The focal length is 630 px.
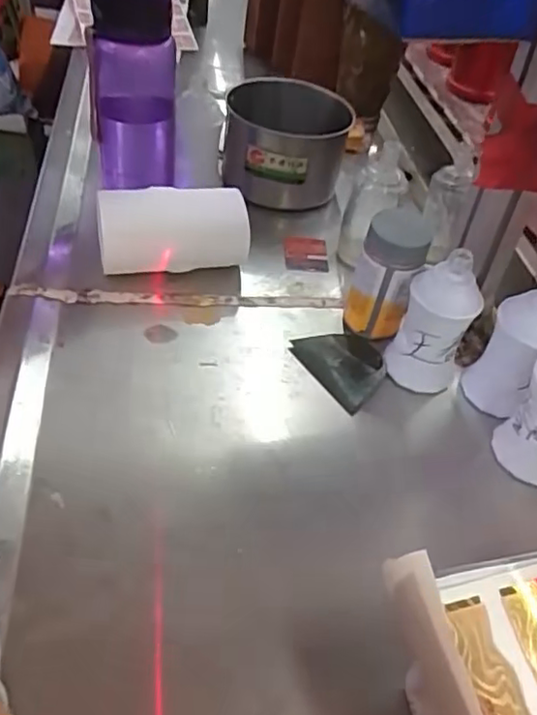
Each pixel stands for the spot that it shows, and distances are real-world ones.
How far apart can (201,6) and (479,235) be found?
78.8cm

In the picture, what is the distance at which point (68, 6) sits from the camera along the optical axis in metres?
0.977

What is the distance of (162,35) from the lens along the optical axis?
0.522 m

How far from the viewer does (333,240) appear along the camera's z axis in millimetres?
642

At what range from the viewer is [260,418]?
0.483 m

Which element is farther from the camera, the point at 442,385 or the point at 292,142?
the point at 292,142

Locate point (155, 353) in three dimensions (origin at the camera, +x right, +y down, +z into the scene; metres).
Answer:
(-0.091, -0.004, 0.511)

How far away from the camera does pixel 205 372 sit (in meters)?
0.506

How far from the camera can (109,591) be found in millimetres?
375

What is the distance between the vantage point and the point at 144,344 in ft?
1.700

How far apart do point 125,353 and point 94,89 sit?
249mm

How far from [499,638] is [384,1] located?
0.351 m

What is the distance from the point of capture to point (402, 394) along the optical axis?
1.725 feet

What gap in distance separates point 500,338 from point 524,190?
0.119 m

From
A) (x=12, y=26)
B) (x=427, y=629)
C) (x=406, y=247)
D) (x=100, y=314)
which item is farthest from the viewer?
(x=12, y=26)

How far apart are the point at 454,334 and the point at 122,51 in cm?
36.5

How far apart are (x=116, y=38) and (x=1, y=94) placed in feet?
2.886

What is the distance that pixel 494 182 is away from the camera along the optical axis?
18.61 inches

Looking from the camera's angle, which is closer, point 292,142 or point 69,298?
point 69,298

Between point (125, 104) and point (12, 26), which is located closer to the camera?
point (125, 104)

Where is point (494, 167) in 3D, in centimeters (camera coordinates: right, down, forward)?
(17.2, -14.4, 46.3)

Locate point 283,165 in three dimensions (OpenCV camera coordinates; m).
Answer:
(0.015, -0.198, 0.640)

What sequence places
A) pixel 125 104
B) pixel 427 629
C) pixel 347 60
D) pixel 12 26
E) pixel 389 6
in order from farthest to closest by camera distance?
pixel 12 26, pixel 347 60, pixel 125 104, pixel 389 6, pixel 427 629
